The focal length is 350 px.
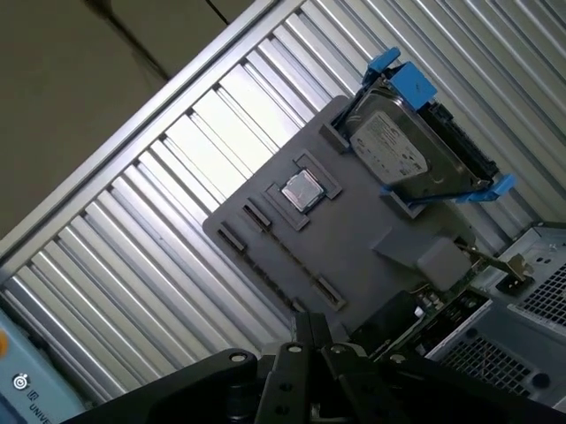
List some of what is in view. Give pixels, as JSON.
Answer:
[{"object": "ram", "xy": [443, 310]}]

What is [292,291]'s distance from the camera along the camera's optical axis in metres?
0.368

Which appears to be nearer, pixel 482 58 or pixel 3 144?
pixel 482 58

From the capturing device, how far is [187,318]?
37.6 cm

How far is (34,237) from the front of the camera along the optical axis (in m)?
0.372

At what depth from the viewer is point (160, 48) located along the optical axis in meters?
1.126

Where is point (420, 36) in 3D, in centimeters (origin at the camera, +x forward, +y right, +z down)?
(37.1, 14.7, -19.3)

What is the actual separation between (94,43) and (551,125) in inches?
49.68

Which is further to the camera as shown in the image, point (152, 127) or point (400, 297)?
point (152, 127)

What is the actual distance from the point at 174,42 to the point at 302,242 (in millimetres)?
1035

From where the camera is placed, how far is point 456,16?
371mm

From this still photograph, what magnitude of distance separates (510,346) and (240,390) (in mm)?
254

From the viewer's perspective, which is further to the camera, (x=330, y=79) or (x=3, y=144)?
(x=3, y=144)

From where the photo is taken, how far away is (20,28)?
111.6 centimetres

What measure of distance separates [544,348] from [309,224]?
0.216 metres

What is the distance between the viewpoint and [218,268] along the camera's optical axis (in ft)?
1.230

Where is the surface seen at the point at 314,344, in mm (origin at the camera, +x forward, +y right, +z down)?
(123, 11, 46)

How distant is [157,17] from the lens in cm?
112.7
